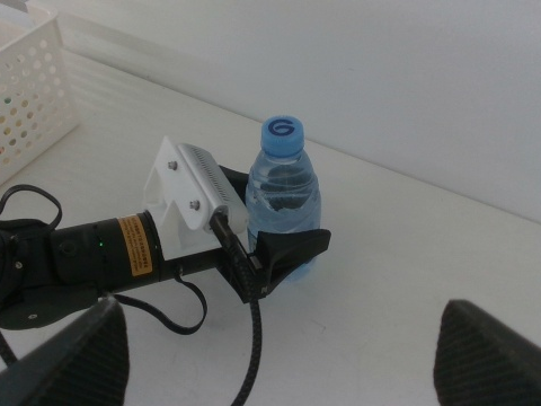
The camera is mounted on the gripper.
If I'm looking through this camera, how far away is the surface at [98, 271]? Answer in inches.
13.4 in
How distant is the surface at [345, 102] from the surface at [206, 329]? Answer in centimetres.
30.0 cm
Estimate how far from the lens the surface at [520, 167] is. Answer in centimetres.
51.8 cm
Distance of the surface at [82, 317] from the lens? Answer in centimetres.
10.4 cm
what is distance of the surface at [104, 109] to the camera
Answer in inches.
25.7 in
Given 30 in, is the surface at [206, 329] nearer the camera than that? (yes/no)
Yes
